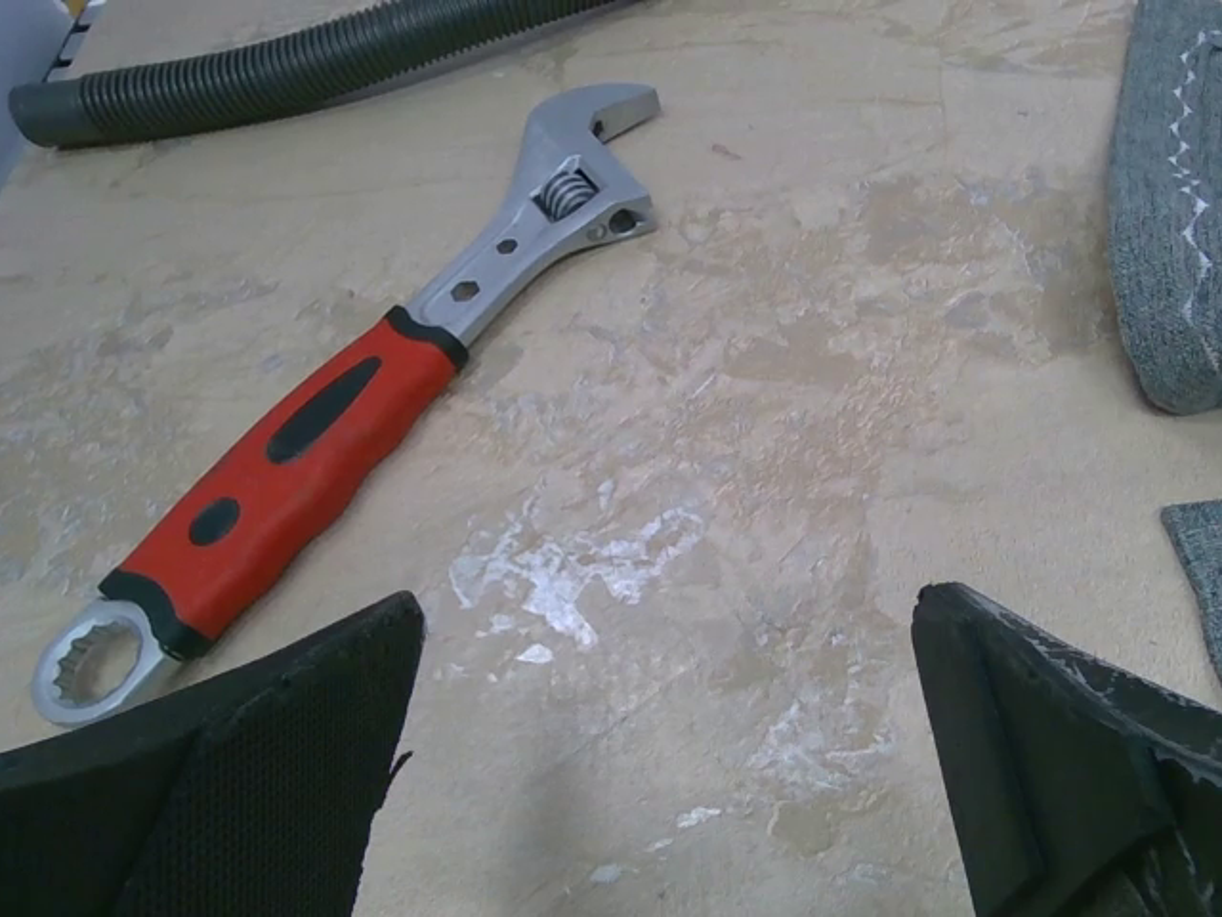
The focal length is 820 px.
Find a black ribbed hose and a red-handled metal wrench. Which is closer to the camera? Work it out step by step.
Black ribbed hose: at (252, 85), depth ≈ 30.7 cm
Red-handled metal wrench: at (279, 486), depth ≈ 21.3 cm
Compare the depths: 21.3 < 30.7
Closer: red-handled metal wrench
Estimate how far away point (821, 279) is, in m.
0.25
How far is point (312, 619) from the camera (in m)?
0.21
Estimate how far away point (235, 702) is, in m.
0.09
